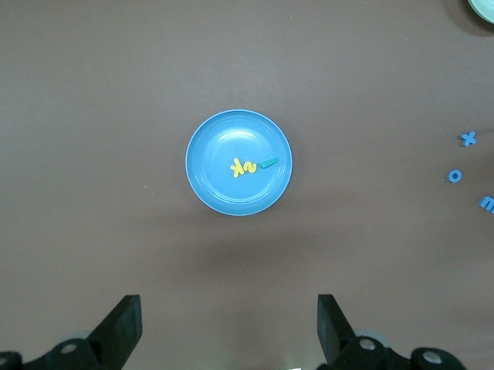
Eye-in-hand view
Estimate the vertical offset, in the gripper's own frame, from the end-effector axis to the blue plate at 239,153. up 0.092 meters
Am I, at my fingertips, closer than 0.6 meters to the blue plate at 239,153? yes
